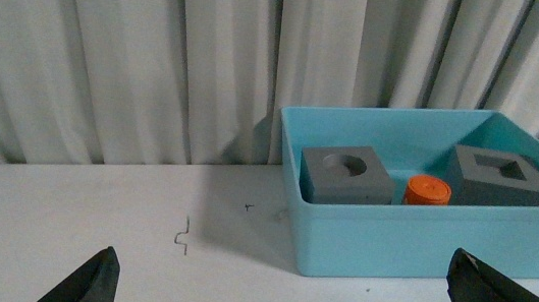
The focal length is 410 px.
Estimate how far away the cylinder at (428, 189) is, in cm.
44.7
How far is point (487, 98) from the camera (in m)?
0.60
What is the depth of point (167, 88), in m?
0.57
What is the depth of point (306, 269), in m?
0.44
